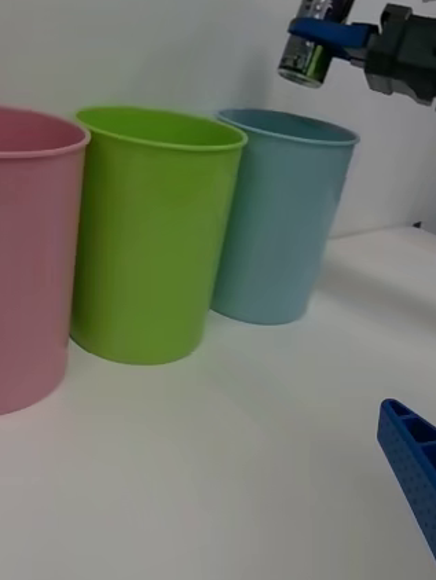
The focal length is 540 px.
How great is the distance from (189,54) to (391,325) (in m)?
0.40

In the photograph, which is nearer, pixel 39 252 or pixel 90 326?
pixel 39 252

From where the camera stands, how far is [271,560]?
1.136 feet

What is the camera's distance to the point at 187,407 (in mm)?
467

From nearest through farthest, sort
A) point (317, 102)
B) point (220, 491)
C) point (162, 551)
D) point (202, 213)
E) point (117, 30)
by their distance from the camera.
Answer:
point (162, 551)
point (220, 491)
point (202, 213)
point (117, 30)
point (317, 102)

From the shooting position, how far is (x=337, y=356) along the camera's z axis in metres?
0.58

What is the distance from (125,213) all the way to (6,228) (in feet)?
0.37

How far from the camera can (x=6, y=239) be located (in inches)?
14.14

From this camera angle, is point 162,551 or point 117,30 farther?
point 117,30

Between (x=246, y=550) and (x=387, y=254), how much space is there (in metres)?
0.64

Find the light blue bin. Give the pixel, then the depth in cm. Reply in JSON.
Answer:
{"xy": [277, 223], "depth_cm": 55.6}

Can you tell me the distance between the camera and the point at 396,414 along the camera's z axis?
14.3 centimetres

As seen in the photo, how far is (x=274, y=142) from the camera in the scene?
0.51 meters

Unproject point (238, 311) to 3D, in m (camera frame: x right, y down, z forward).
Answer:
(0.023, 0.023, 0.613)

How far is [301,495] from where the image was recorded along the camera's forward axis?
397 millimetres

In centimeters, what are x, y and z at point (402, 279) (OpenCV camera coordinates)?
(26.6, -1.6, 80.0)

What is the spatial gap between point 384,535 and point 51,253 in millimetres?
304

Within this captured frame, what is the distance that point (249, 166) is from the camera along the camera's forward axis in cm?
53.2
